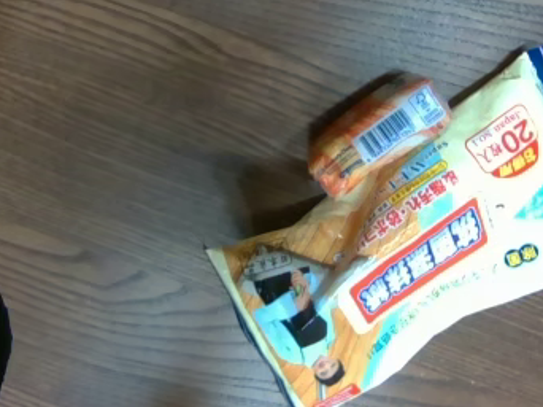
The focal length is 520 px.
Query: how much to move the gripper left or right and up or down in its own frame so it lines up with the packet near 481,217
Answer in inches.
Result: right 4.6 inches; down 3.6 inches
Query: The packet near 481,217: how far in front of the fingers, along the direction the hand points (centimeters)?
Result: roughly 16.4 centimeters
